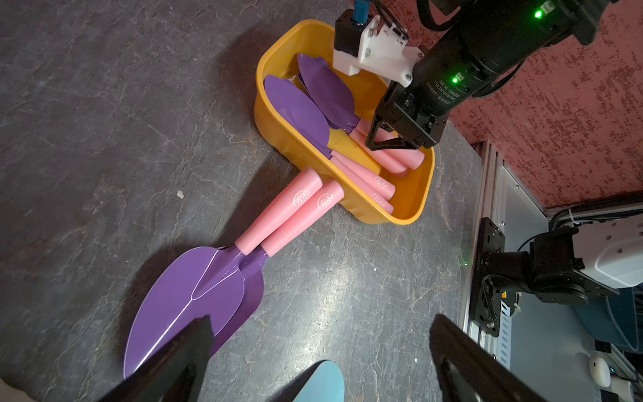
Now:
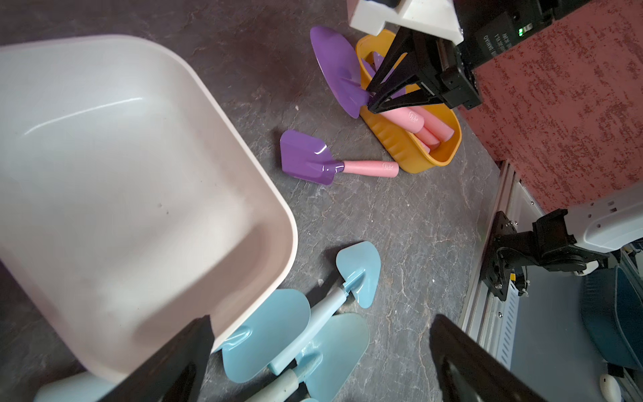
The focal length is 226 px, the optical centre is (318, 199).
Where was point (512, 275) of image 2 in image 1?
[503, 294]
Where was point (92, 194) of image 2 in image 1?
out of view
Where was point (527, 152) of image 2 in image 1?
[510, 131]
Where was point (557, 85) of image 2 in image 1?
[548, 50]
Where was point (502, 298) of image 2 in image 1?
[495, 334]
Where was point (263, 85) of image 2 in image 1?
[106, 178]
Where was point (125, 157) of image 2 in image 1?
out of view
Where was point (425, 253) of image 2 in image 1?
[403, 327]
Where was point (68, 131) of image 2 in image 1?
out of view
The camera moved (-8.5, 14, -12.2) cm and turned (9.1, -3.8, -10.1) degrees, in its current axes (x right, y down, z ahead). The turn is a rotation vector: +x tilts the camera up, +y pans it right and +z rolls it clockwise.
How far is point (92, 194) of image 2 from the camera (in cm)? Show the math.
In image 1: out of view, so can't triangulate
Estimated depth ≈ 20.3 cm
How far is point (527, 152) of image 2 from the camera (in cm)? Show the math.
In image 1: (510, 131)
Lens distortion: small
With the camera's turn undone = (510, 131) rotated by (-9.1, 3.8, 10.1) degrees = (539, 202)
Disparity in y = 202 - 152 = 50 px
Pixels from centre = 202 - 199 = 3 px
Depth = (focal length * move down - pixels from centre * move ahead) / disparity = (226 * 14 - 3 * (-12.2)) / 50 = (3164 - (-36.6)) / 50 = 3200.6 / 50 = 64.0 cm
